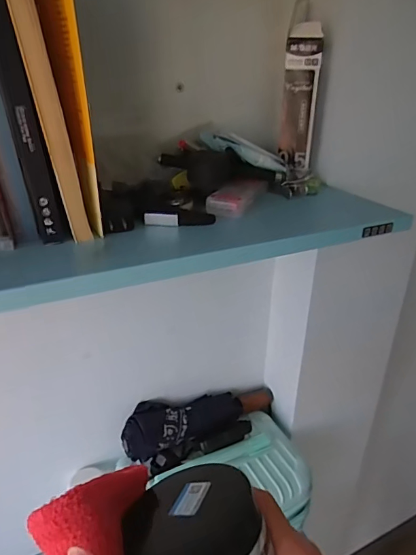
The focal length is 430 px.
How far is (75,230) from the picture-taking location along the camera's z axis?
0.389 metres

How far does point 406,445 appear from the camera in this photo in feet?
5.123

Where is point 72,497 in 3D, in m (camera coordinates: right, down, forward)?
(-0.079, 0.129, 0.249)

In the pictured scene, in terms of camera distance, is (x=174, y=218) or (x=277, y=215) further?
(x=277, y=215)

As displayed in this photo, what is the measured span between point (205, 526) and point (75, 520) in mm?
80

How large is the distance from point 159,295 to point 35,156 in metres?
0.429

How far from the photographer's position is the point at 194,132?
0.563 meters

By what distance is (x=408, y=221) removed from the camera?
0.499m

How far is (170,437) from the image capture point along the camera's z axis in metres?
0.722

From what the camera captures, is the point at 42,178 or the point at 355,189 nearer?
the point at 42,178

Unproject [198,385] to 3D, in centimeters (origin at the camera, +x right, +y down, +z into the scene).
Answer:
(-1.9, 20.6, 81.4)

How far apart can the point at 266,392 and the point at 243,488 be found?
0.593 metres

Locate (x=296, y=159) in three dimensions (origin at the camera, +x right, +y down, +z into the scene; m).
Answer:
(0.124, -0.165, 0.597)

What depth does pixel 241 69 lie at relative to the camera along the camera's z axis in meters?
0.596

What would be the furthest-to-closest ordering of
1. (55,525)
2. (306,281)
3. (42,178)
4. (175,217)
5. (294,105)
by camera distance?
(306,281) > (294,105) > (175,217) > (42,178) > (55,525)

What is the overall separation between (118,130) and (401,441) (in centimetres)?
154.6

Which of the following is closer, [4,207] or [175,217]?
[4,207]

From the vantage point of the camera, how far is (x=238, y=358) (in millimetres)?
822

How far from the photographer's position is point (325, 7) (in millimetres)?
582

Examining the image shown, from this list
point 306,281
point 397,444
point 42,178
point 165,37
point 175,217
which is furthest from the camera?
point 397,444

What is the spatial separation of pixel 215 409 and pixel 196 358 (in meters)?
0.103

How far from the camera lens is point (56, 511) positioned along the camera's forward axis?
0.245 metres

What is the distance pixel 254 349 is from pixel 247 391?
0.093 meters
